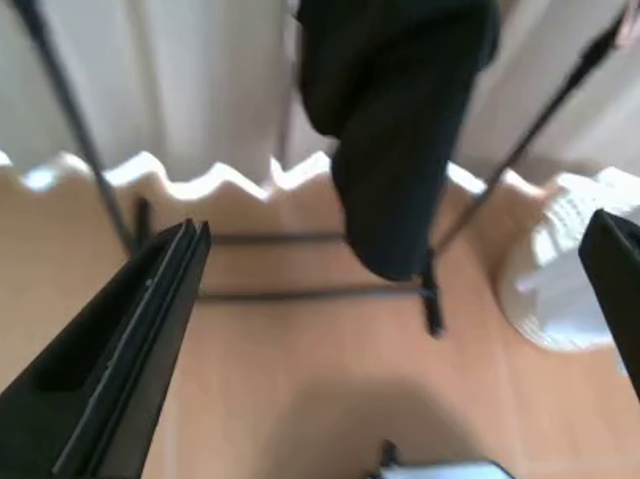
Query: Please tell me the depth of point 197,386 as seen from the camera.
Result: about 1.235 metres
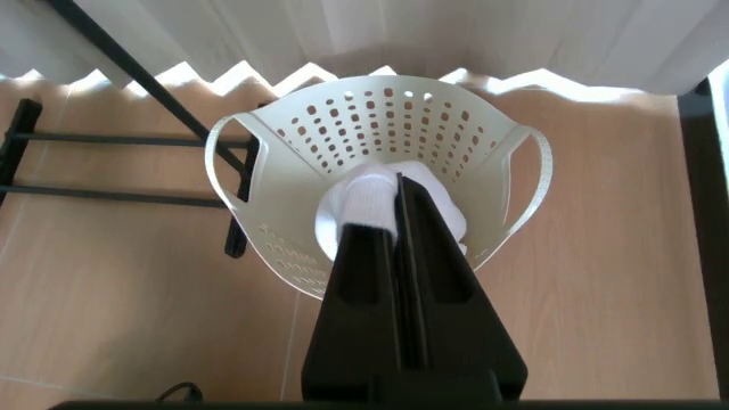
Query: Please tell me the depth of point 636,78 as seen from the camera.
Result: about 0.782 metres
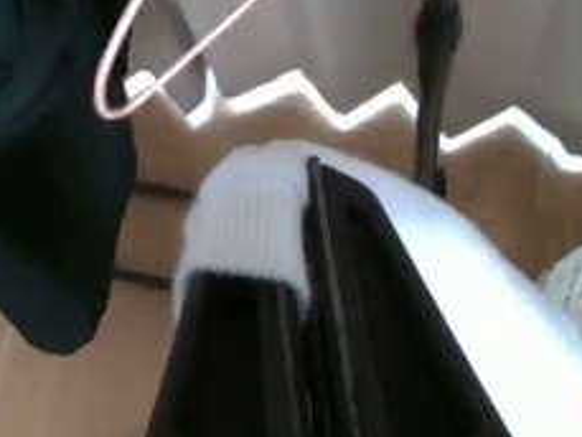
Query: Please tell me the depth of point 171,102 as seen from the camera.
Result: about 1.468 metres
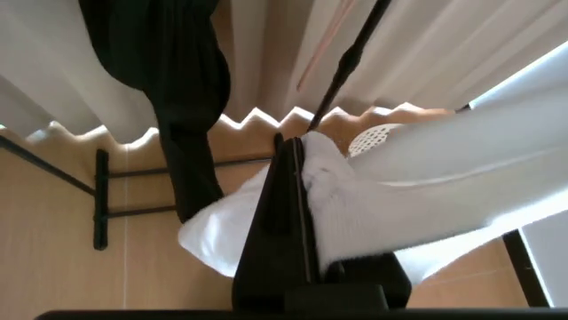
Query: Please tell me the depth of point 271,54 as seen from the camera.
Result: about 0.976 metres
